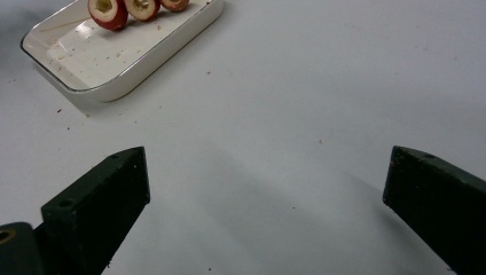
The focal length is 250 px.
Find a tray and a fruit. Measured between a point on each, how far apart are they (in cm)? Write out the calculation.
Tray: pixel (95, 61), depth: about 20.5 cm
Fruit: pixel (107, 10), depth: about 20.3 cm
Gap in the image plane: about 4.2 cm
Depth gap = 20.5 - 20.3 = 0.2 cm
Distance = sqrt(gap in the image plane^2 + depth gap^2) = sqrt(4.2^2 + 0.2^2) = 4.2 cm
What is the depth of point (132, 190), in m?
0.08
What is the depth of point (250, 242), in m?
0.10
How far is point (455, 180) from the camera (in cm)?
6.3
